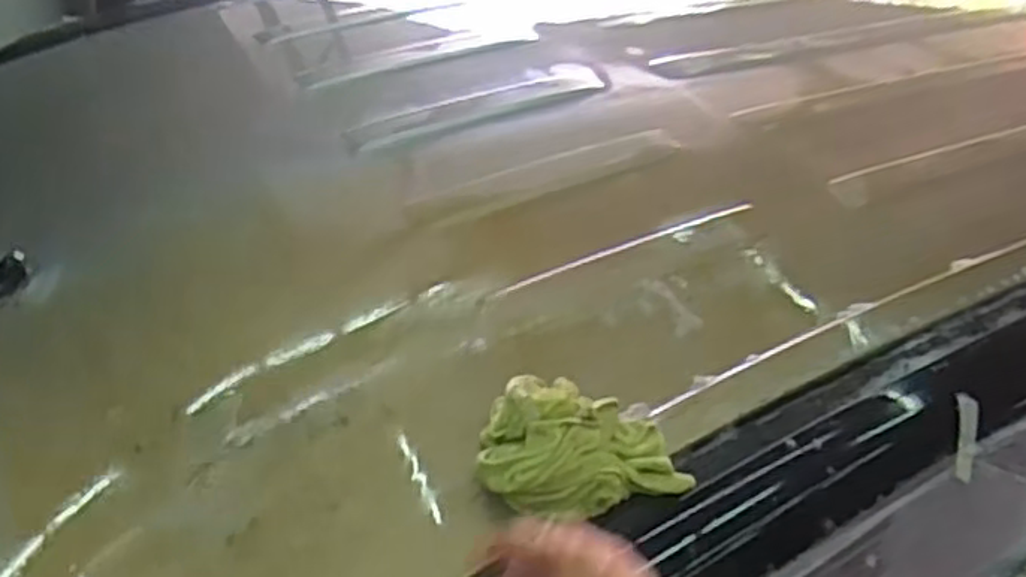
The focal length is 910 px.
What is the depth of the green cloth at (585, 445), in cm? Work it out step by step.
Endpoints: (475, 465), (695, 479)
True size ~ 15.9 cm
Size in the image = sqrt((695 - 475)**2 + (479 - 465)**2) = 220 px
Distance from the camera = focal length * true size / size in the image = 910 * 15.9 / 220 = 65.8 cm
